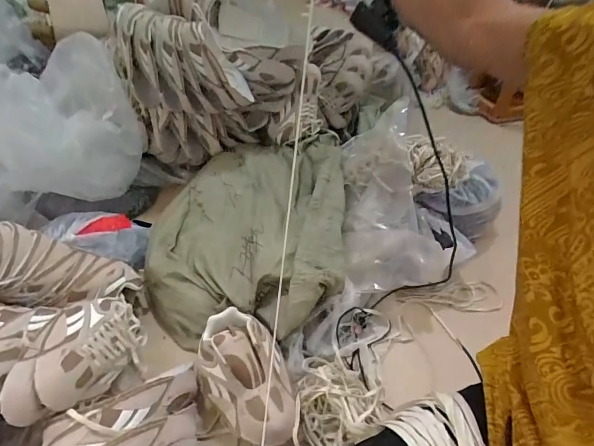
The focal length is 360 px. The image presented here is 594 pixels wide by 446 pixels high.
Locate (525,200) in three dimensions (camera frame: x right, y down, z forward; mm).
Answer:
(175, -17, 278)

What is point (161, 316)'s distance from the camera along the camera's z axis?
787mm

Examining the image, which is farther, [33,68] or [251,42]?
[33,68]

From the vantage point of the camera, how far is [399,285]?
796 millimetres

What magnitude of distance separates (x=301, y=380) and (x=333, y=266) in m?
0.23

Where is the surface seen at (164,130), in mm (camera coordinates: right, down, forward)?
(-372, -259, 1020)

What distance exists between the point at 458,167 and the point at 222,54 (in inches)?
27.81

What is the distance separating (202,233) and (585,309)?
751 mm

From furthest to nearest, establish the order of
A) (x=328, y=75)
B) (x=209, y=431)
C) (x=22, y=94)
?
1. (x=328, y=75)
2. (x=22, y=94)
3. (x=209, y=431)

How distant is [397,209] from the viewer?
0.89 metres

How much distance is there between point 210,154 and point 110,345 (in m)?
0.61

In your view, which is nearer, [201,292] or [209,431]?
[209,431]

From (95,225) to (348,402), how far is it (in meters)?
0.72

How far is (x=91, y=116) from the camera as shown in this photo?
2.825 ft

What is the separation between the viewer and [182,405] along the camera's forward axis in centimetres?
62.8

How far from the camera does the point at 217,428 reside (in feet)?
2.15

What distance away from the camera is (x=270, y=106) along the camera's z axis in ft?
3.41

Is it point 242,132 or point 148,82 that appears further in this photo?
point 242,132

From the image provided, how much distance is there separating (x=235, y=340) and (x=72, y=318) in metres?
0.30

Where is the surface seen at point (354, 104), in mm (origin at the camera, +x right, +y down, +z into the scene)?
(216, -447, 1377)

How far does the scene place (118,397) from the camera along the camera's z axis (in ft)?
1.86

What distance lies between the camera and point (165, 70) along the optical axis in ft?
2.94

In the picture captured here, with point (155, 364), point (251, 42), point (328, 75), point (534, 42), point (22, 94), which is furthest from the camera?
point (328, 75)
